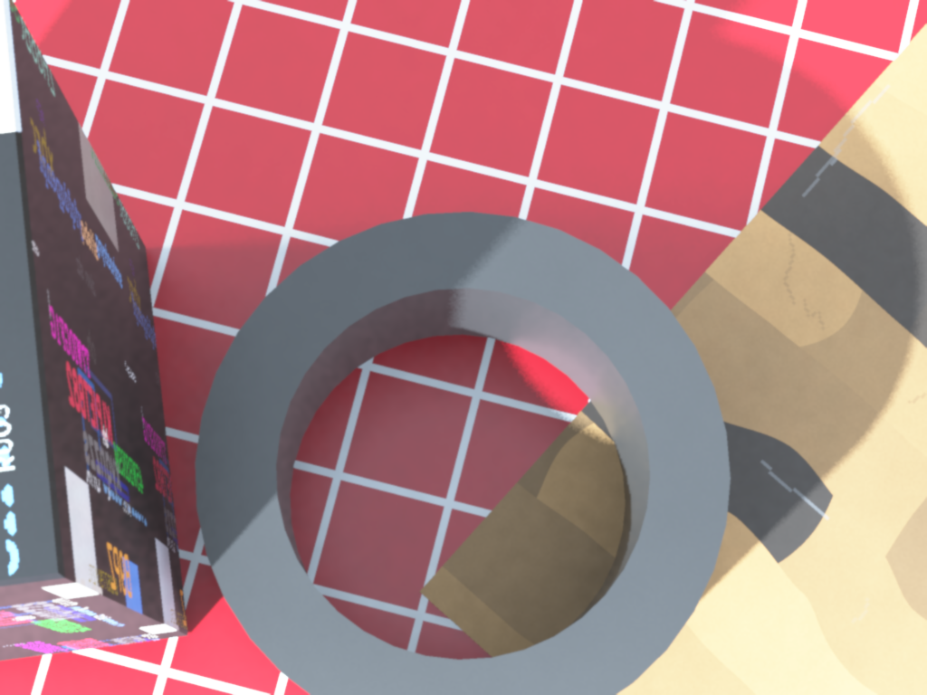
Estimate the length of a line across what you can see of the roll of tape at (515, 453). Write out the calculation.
Physical size ≈ 10.8 cm
Endpoints: (196, 453), (727, 453)
Size in pixels = 727 - 196 = 531 px
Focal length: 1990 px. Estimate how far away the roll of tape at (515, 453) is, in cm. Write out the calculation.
Depth = focal length × physical size / size in pixels = 1990 × 10.8 / 531 = 40.5 cm
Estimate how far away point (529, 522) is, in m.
0.45
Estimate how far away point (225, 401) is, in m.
0.41
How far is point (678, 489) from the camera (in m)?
0.40
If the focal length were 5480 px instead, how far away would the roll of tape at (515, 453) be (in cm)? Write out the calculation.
Depth = focal length × physical size / size in pixels = 5480 × 10.8 / 531 = 111.5 cm
